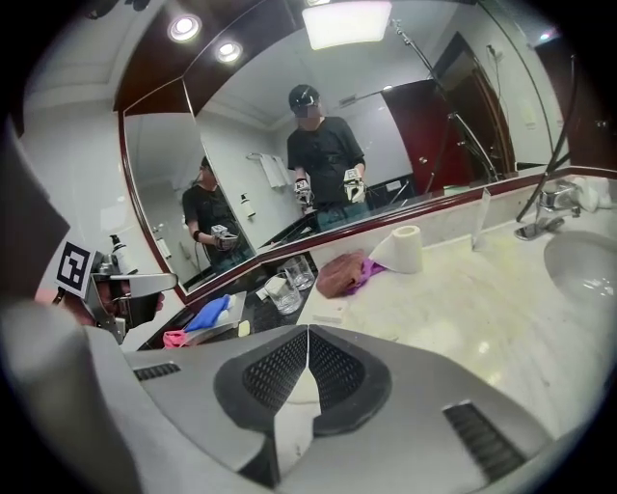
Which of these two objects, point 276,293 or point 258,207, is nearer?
point 276,293

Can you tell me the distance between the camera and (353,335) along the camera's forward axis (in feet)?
0.268

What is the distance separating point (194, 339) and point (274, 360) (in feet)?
1.700

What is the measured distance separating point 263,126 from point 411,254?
80.88 inches

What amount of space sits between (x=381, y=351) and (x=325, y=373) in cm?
4.0

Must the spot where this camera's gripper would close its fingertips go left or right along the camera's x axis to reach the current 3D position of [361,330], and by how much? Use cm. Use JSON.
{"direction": "right", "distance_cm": 10.4}

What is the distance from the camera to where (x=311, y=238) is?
473 mm

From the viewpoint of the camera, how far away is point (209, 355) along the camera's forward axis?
0.166ft

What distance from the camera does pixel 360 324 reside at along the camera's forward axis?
0.847 feet

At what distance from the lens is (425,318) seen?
20.0 cm

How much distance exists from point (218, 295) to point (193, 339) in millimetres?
215

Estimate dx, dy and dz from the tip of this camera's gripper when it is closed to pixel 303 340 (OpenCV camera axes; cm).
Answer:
(0.2, 1.0, -1.5)

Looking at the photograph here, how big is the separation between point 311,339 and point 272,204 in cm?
132.6

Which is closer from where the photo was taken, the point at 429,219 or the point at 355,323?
the point at 355,323

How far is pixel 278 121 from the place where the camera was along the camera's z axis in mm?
1471

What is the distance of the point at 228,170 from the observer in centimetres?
88.5

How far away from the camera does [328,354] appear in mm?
73

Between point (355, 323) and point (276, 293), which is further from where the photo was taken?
point (276, 293)

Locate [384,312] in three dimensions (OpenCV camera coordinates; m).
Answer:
(0.149, 0.124, 0.258)

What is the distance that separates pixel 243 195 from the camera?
36.39 inches

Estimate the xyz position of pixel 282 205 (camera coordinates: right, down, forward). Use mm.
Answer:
(-276, -465, 1449)

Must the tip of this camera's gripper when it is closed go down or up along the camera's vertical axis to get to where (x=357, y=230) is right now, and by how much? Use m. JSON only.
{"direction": "up", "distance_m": 0.111}

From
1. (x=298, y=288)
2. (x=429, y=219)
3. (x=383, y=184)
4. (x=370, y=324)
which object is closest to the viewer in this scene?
(x=370, y=324)

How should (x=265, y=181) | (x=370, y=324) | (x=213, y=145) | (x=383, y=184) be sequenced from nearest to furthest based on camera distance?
(x=370, y=324) → (x=213, y=145) → (x=265, y=181) → (x=383, y=184)

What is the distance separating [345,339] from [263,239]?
3.516ft

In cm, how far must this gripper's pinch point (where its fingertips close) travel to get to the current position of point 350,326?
20.6

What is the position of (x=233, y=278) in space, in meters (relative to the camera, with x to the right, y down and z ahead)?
(-0.317, 0.118, 0.560)
